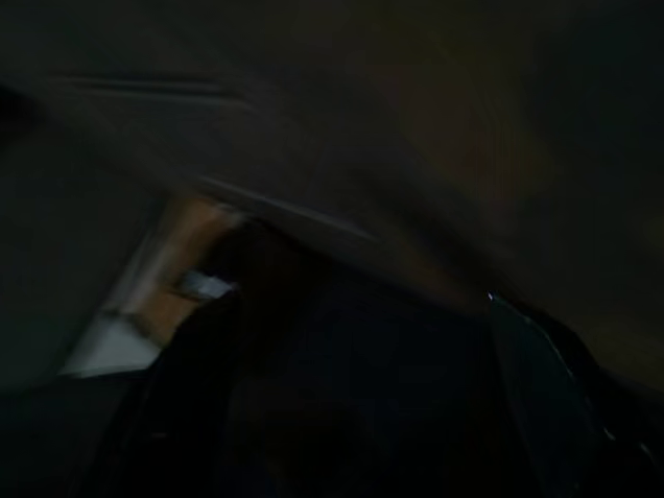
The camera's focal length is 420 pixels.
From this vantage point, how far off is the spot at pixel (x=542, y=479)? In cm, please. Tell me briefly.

Close to 8.4cm.

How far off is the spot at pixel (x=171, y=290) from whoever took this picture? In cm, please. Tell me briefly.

About 83.6cm.

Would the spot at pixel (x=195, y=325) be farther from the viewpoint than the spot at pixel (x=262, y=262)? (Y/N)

N

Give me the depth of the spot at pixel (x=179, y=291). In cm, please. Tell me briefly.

83.0cm, roughly.

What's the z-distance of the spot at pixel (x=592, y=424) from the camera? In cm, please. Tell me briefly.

About 6.9cm from the camera.

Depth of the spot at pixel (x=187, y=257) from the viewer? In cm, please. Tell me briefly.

Somewhere near 84.4cm.

